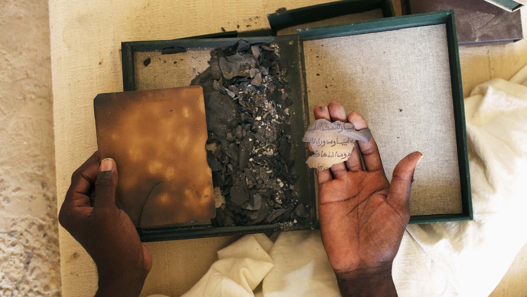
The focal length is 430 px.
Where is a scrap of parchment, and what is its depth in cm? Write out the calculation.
Pixel: (332, 142)
Edges: (305, 161), (369, 129)
Size in the image = √((369 - 305)² + (161 - 129)²) = 72 px
Physical size ≈ 7.8 cm
Distance = focal length · physical size / size in the image = 430 · 7.8 / 72 = 46.6 cm
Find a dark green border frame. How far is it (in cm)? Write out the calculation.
Pixel: (311, 36)
Edges: (124, 89), (461, 89)
Size in the image = 461 - 124 = 337 px
Physical size ≈ 38.7 cm
Distance = focal length · physical size / size in the image = 430 · 38.7 / 337 = 49.4 cm
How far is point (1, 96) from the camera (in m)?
0.597
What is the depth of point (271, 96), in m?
0.508
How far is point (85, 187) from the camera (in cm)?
47.2
